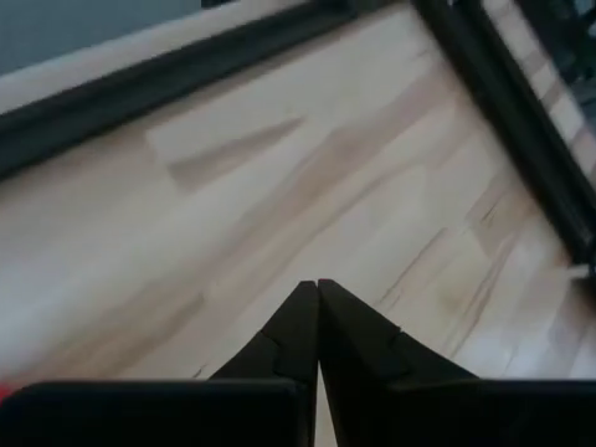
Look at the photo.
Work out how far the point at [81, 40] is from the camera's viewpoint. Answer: approximately 8.0 in
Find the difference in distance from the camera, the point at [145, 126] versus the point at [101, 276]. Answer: approximately 1.2 in
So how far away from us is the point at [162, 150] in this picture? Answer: approximately 8.6 in
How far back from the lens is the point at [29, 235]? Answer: approximately 6.9 in
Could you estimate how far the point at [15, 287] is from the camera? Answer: approximately 6.6 in
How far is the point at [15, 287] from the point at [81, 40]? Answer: approximately 5.1 in
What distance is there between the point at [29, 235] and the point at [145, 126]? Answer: approximately 3.2 in
